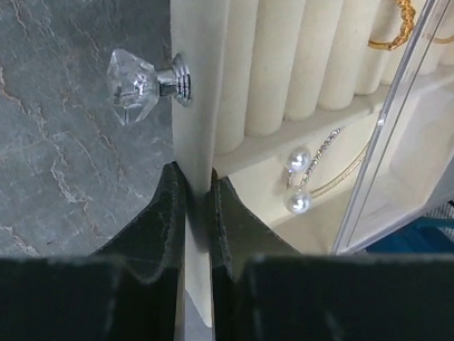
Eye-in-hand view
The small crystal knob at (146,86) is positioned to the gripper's left.
